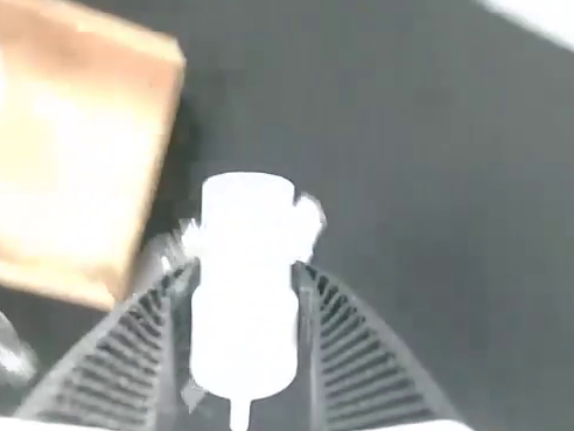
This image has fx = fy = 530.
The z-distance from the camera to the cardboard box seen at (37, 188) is thirteen inches.
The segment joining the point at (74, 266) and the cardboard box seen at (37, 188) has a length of two inches.
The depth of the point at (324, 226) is fifteen inches.
